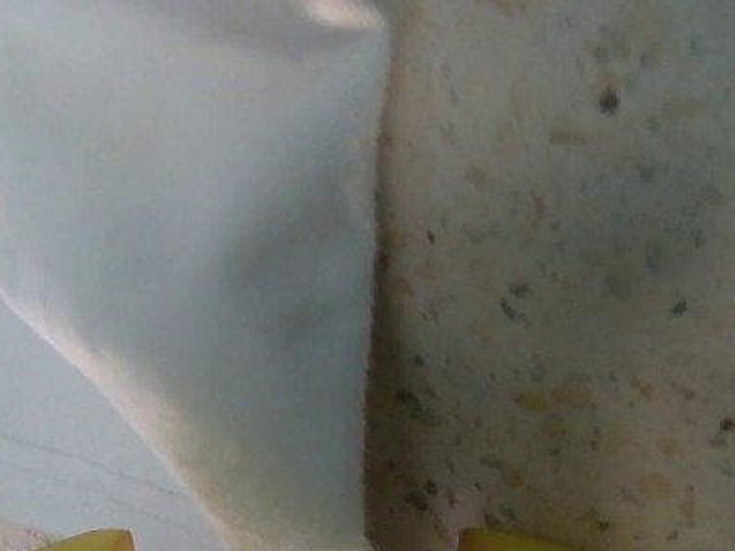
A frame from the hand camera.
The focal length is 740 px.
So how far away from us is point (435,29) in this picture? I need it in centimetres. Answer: 8.0 centimetres
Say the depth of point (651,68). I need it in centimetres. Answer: 7.2 centimetres
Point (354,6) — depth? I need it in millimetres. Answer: 81 millimetres
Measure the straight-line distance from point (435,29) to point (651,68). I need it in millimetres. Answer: 22 millimetres
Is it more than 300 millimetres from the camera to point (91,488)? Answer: no
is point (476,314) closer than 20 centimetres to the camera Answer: yes
